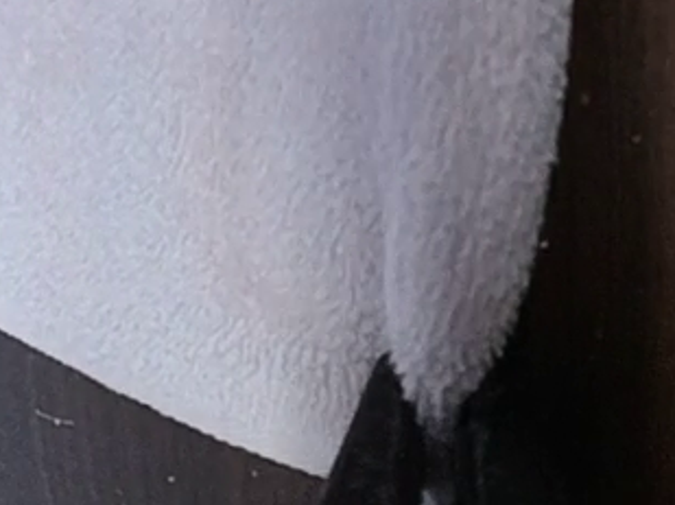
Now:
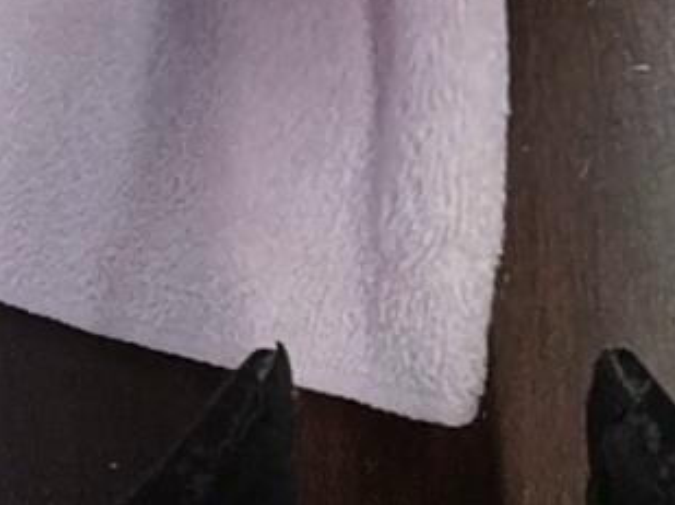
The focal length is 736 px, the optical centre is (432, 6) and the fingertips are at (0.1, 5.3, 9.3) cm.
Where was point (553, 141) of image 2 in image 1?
out of view
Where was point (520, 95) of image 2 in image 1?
[632, 52]
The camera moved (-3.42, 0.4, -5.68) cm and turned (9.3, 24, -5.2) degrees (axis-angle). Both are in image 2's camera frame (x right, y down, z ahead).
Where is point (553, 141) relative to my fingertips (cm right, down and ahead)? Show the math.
Same point in image 1: out of view, so can't triangulate
Estimated depth ≈ 14.9 cm
Right of the camera = (x − centre x) × depth ÷ focal length = (553 − 432) × 14.9 ÷ 736 = 2.4 cm
Down from the camera = (y − centre y) × depth ÷ focal length = (141 − 6) × 14.9 ÷ 736 = 2.7 cm
Offset = (right, down, depth) − fingertips = (2.4, 2.7, 14.9) − (0.1, 5.3, 9.3) = (2.3, -2.6, 5.6) cm
Between the fingers? no
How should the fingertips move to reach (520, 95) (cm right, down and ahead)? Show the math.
Same point in image 1: (632, 52)
Lens distortion: small
Without the rotation = (632, 52) rotated by (-9.3, -24, 5.2) degrees = (308, 177)
Disparity in x = 308 − 520 = -212 px
Pixels from centre = 308 − 432 = -124 px
Depth = (focal length × move right − pixels from centre × move ahead) ÷ disparity = (736 × (-3.42) − (-124) × (-5.68)) ÷ (-212) = (-2517.12 − 704.32) ÷ (-212) = -3221.44 ÷ (-212) = 15.2 cm
Right of the camera = (x − centre x) × depth ÷ focal length = (520 − 432) × 15.2 ÷ 736 = 1.8 cm
Down from the camera = (y − centre y) × depth ÷ focal length = (95 − 6) × 15.2 ÷ 736 = 1.8 cm
Offset = (right, down, depth) − fingertips = (1.8, 1.8, 15.2) − (0.1, 5.3, 9.3) = (1.7, -3.5, 5.9) cm
Between the fingers? no
